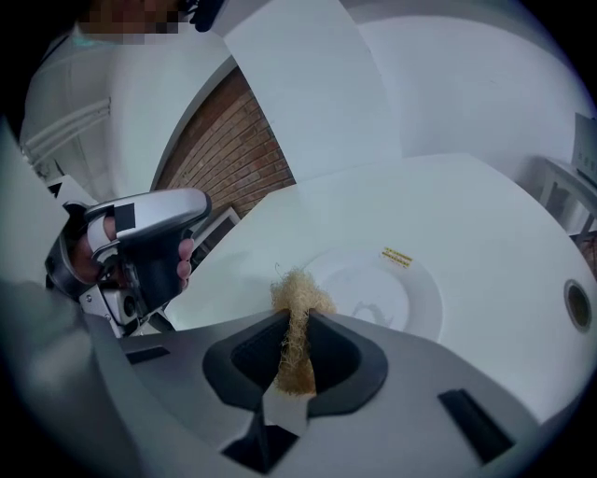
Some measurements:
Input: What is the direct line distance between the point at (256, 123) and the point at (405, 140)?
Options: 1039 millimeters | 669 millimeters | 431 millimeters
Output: 669 millimeters
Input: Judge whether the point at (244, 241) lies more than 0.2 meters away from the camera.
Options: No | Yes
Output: Yes
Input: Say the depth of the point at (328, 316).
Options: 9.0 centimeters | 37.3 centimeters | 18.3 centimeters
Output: 9.0 centimeters
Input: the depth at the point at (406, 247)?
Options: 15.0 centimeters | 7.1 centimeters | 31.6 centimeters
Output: 15.0 centimeters
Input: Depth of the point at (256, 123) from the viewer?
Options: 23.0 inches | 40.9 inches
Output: 23.0 inches
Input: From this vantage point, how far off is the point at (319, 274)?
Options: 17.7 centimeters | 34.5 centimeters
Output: 17.7 centimeters
